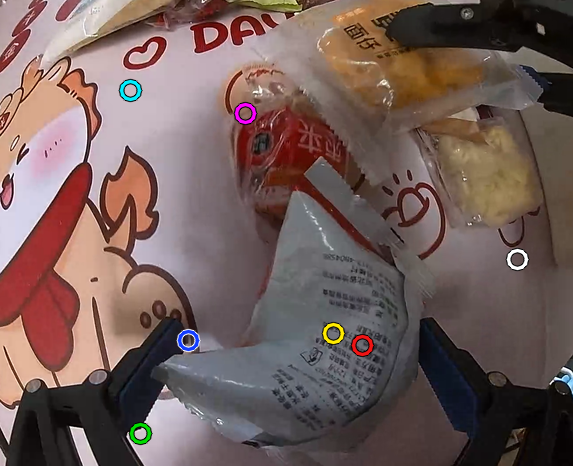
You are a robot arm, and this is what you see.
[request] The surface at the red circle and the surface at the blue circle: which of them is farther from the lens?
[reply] the surface at the blue circle
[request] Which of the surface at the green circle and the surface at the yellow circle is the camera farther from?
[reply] the surface at the green circle
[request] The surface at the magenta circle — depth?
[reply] roughly 12.7cm
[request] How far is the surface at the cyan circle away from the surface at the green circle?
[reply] roughly 18.9cm
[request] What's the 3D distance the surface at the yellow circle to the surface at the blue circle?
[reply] roughly 7.2cm
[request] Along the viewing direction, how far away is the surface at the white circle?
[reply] roughly 14.2cm
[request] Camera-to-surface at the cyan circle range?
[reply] roughly 12.1cm
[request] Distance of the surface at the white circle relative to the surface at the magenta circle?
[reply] roughly 20.3cm
